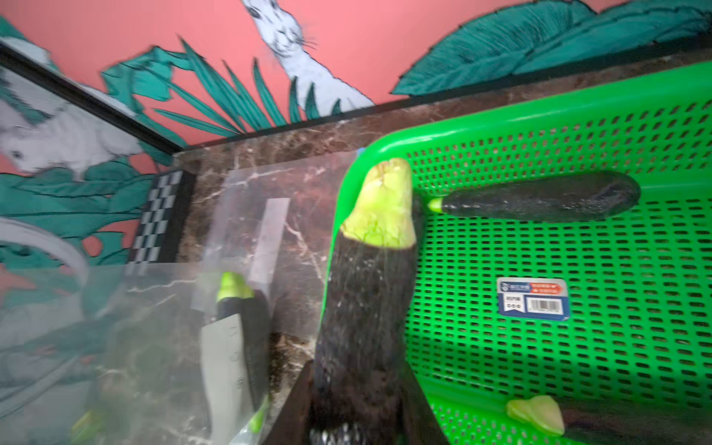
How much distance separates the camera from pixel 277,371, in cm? 34.6 cm
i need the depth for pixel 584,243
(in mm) 235 mm
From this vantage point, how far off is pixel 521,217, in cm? 24.4 cm
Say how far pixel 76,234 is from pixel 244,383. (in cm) 58.2 cm
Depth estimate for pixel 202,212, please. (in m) 0.539 m
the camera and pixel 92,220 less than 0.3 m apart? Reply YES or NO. NO
